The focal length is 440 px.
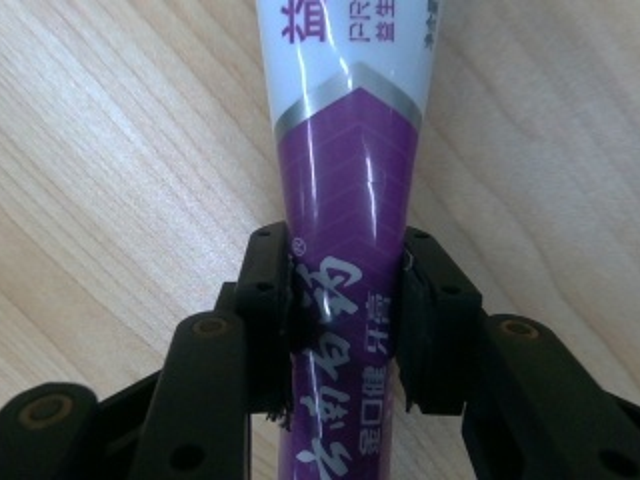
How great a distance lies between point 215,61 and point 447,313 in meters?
0.082

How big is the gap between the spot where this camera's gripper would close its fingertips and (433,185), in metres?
0.034

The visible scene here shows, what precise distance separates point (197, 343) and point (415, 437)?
9.3 cm

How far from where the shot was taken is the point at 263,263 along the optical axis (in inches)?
3.26

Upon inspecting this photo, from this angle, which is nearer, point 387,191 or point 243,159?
point 387,191

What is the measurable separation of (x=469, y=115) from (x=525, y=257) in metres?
0.041

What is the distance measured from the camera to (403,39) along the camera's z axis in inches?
2.92

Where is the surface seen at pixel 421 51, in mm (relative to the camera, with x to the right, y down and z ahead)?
(17, -33, 76)

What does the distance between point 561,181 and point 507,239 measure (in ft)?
0.064

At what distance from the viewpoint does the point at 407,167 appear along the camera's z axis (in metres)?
0.081

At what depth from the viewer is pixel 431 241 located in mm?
95

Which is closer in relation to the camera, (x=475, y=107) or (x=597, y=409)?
(x=597, y=409)

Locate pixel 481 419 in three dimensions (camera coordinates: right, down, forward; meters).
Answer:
(0.027, 0.030, 0.074)

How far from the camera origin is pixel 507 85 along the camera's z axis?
10.9 cm

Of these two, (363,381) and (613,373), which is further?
(613,373)

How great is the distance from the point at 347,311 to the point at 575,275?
7.3cm

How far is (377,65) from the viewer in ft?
0.243

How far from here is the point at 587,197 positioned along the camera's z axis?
0.116 metres

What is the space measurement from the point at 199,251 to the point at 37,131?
54 millimetres

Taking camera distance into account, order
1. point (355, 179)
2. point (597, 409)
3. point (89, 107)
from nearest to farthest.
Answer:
point (597, 409), point (355, 179), point (89, 107)

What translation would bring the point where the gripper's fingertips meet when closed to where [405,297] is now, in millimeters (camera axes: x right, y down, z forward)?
(14, 5, -25)

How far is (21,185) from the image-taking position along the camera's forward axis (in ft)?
0.376

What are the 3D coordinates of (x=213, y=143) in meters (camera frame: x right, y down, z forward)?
(-0.028, -0.025, 0.112)

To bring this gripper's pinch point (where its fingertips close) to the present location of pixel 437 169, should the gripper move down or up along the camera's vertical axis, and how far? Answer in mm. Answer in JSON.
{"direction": "up", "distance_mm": 25}

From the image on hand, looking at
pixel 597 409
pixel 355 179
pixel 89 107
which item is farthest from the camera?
pixel 89 107

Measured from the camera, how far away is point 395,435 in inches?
5.23

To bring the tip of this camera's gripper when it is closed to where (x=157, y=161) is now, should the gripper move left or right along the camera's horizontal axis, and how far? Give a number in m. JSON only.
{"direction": "left", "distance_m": 0.046}
